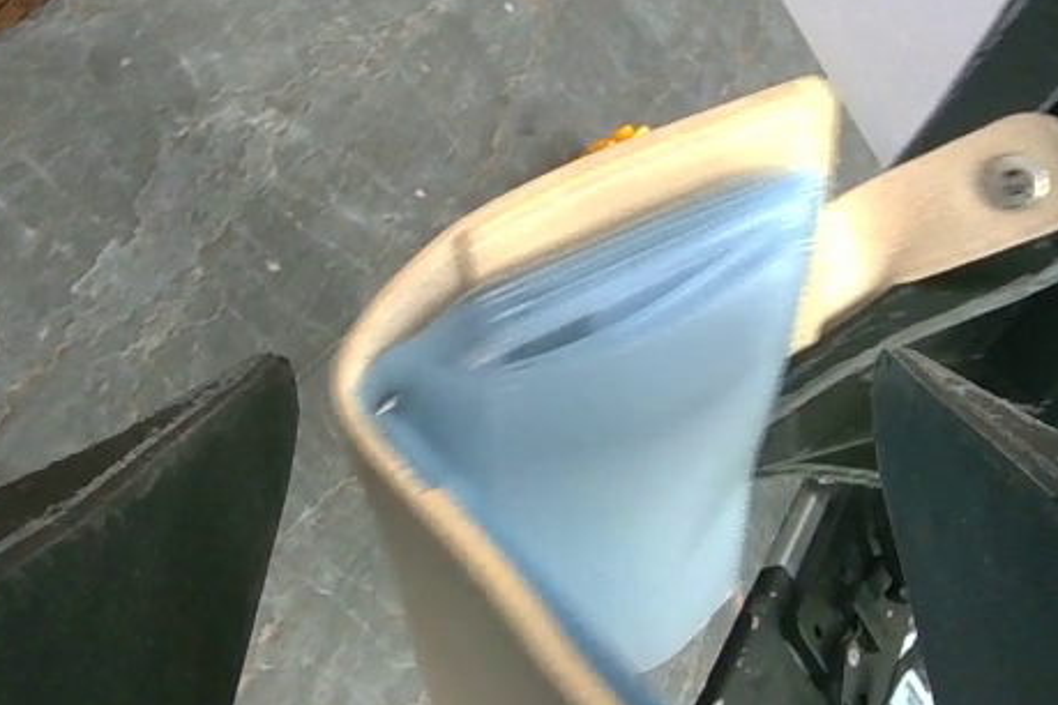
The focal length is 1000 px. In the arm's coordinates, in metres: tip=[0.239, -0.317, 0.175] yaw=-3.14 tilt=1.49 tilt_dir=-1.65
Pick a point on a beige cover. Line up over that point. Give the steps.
Beige cover: pixel (777, 127)
Where the gripper would land: (581, 376)
Error right in the image ≈ 0.000 m
Error up in the image ≈ 0.023 m
Image right, in the arm's axes = (cos(yaw), sin(yaw)) = (cos(-3.14), sin(-3.14)) = (-1.000, -0.002)
Image up, in the arm's axes = (-sin(yaw), cos(yaw)) = (0.002, -1.000)
Move = error right * image right + error up * image up = 0.000 * (-1.000, -0.002) + 0.023 * (0.002, -1.000) = (0.000, -0.023) m
Goal = tip + move = (0.239, -0.317) + (0.000, -0.023) = (0.239, -0.340) m
Length of the move = sqrt(0.000^2 + (-0.023)^2) = 0.023 m
Lined up before the move (within 0.02 m)? 0.023 >= 0.02, so no
